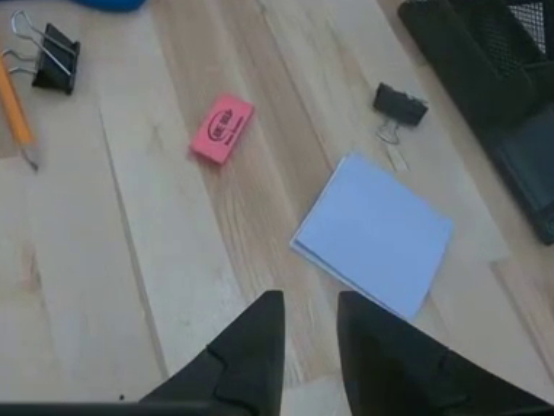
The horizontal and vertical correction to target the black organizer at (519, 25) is 16.8 cm right and 7.1 cm up.
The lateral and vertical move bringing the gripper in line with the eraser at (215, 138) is 3.9 cm left and 0.8 cm up.
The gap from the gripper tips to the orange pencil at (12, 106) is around 20.5 cm.
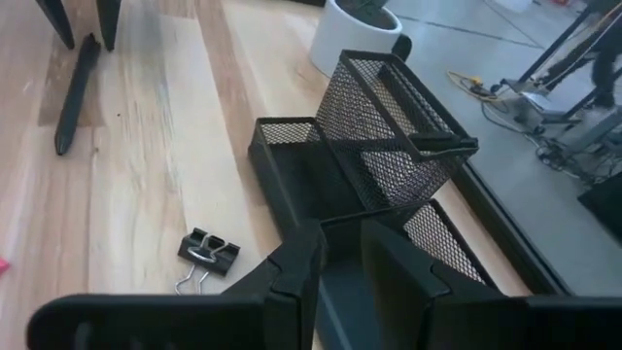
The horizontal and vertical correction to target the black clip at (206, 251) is 7.4 cm left and 5.4 cm down.
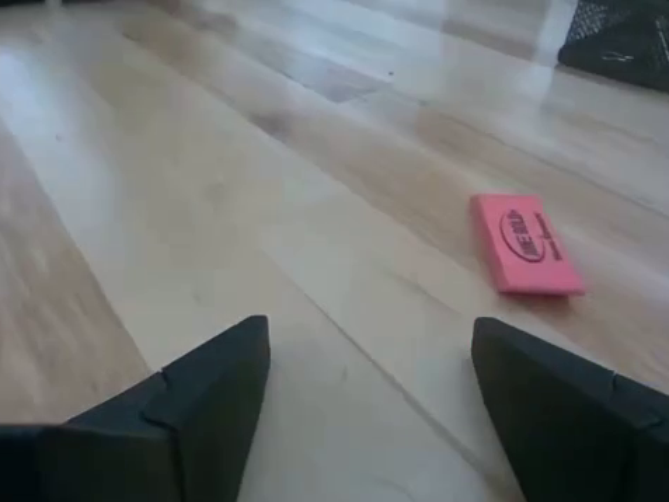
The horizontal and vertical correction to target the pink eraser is 4.6 cm right and 0.8 cm up.
